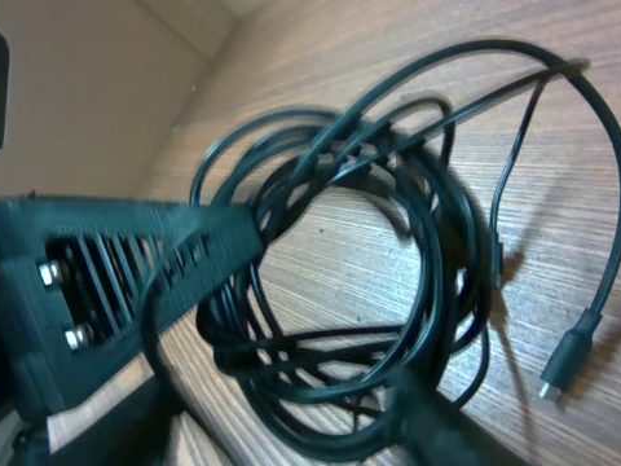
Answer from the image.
Distance from the claw tips to the black plug at x=568, y=357 is estimated at 137 mm.
